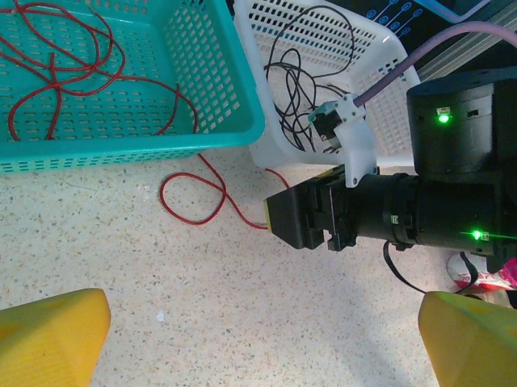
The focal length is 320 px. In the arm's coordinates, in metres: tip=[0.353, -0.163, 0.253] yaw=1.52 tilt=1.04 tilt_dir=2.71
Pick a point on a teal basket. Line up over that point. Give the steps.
Teal basket: at (176, 42)
Spot straight below the gripper: (119, 330)
Offset right in the picture ≈ -0.005 m, ignoring height (the point only appears right of the landing spot because of the viewpoint)
Offset up in the picture ≈ 0.325 m
Picture right, in the arm's axes = (cos(yaw), sin(yaw)) = (cos(1.52), sin(1.52)) = (0.051, 0.999)
Picture up, in the arm's axes = (-sin(yaw), cos(yaw)) = (-0.999, 0.051)
Move = offset right × picture right + offset up × picture up = -0.005 × (0.051, 0.999) + 0.325 × (-0.999, 0.051) = (-0.325, 0.012) m
Target = tip + move = (0.353, -0.163) + (-0.325, 0.012) = (0.028, -0.151) m
Length of the move = √((-0.325)² + 0.012²) = 0.325 m
Lined up before the move (within 0.02 m)? 0.325 ≥ 0.02, so no
